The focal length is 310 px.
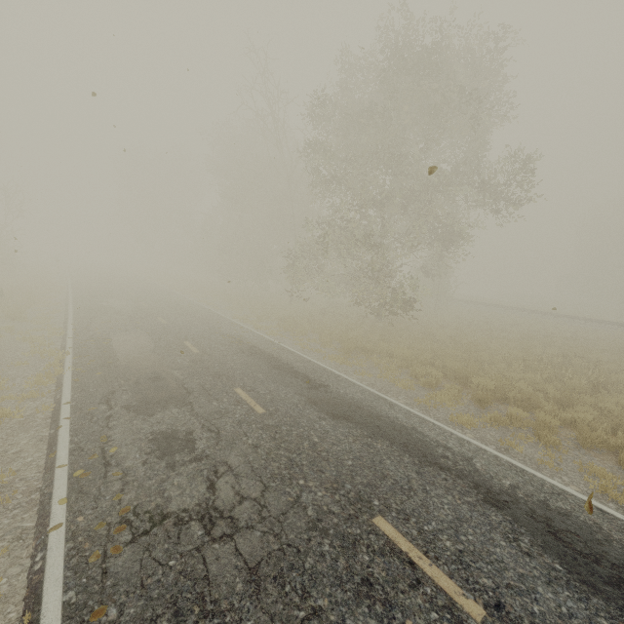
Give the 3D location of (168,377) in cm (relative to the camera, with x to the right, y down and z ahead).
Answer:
(-405, 185, 878)

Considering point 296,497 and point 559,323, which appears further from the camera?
point 559,323

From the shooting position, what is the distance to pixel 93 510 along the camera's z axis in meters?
4.35

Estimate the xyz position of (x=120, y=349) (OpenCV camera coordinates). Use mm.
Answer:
(-6712, 1315, 10930)

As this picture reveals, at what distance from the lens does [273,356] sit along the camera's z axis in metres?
11.5

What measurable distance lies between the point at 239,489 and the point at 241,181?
2691 cm

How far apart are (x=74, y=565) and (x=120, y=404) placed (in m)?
4.07

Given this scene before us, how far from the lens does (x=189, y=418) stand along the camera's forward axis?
6746 millimetres

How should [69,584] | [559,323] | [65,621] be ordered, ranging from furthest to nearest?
[559,323], [69,584], [65,621]

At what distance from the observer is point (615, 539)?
452cm

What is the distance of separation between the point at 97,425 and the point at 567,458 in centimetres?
1005

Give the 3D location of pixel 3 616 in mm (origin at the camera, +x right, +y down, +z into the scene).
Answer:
(-3153, 3113, 3188)

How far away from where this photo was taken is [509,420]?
8.29 meters

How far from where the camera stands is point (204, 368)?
381 inches

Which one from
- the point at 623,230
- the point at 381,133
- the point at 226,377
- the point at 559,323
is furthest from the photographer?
the point at 623,230

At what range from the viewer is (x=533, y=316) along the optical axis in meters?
27.3

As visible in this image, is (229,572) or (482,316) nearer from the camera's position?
(229,572)

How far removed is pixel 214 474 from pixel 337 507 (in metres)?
2.07

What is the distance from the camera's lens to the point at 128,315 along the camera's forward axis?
16.2 m

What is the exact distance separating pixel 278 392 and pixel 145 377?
12.4 feet

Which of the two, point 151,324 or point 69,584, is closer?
point 69,584
